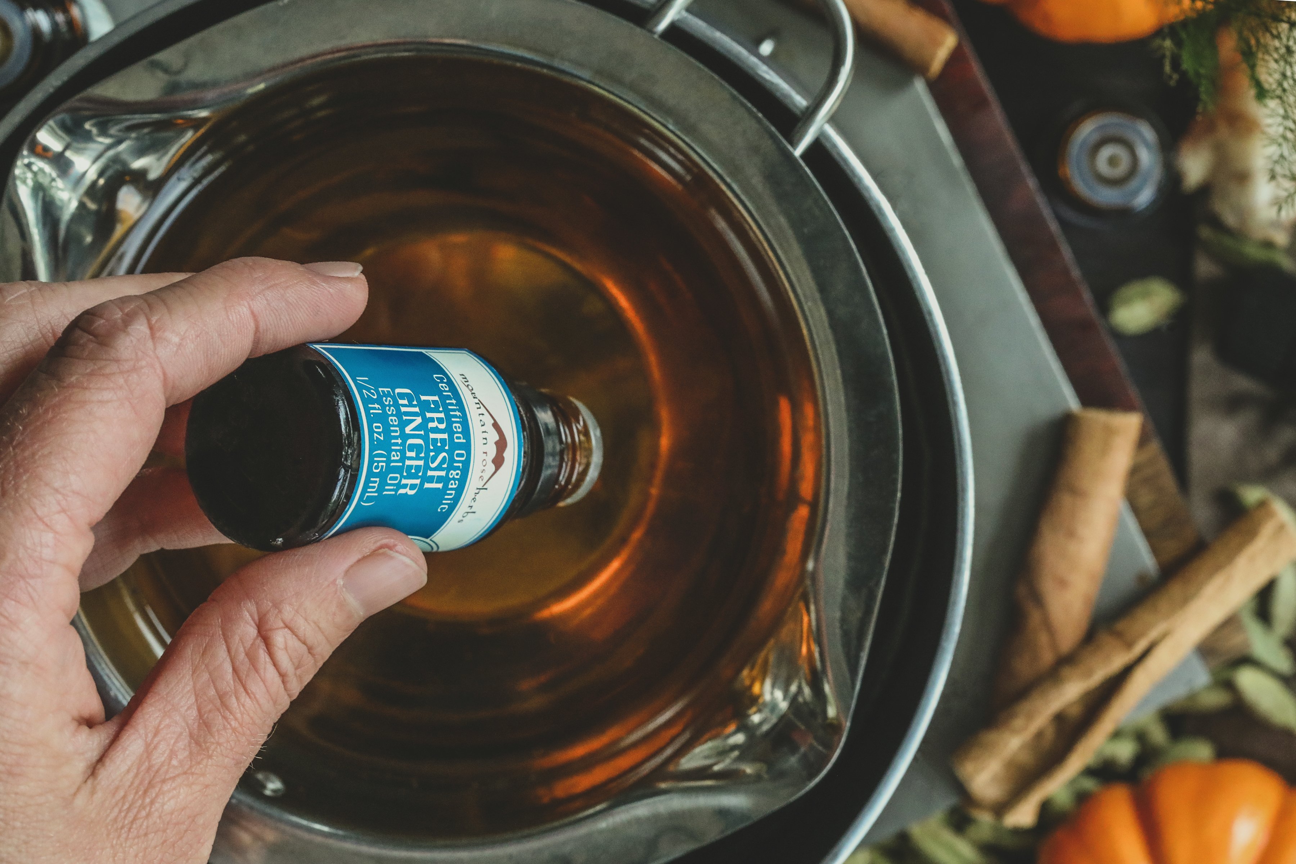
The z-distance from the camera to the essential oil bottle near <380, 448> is 6 inches.
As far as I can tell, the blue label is 6 inches from the camera.
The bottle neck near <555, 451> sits 8 inches from the camera.
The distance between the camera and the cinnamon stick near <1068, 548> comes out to 9 inches.
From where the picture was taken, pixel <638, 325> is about 9 inches away.
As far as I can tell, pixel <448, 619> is 9 inches from the camera.
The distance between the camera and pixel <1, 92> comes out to 9 inches.
